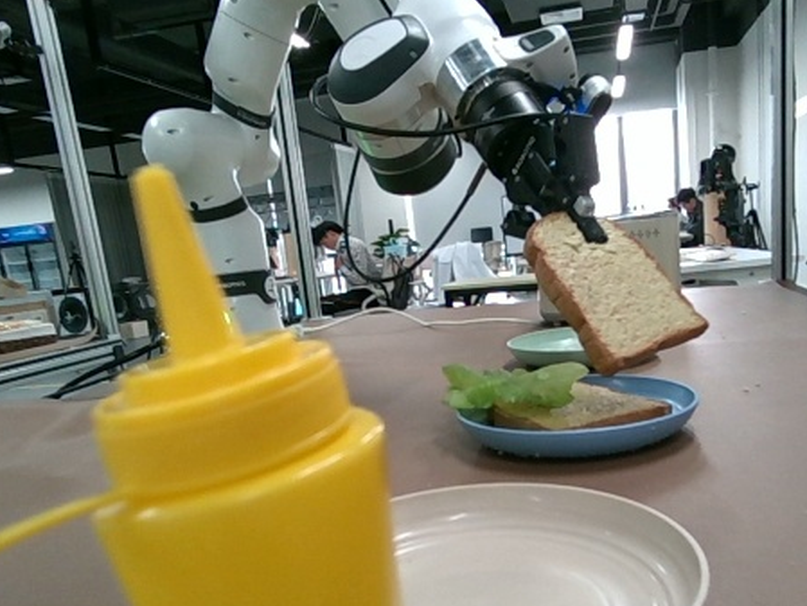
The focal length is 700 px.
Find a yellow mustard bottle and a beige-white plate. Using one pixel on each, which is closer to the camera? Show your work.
Yellow mustard bottle: at (245, 527), depth ≈ 11.2 cm
Beige-white plate: at (518, 572), depth ≈ 33.0 cm
Depths: 11.2 < 33.0
Answer: yellow mustard bottle
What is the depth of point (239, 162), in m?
1.098
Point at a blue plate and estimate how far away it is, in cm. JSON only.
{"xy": [617, 437], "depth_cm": 49.0}
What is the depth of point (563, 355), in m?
0.839
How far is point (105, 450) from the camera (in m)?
0.117
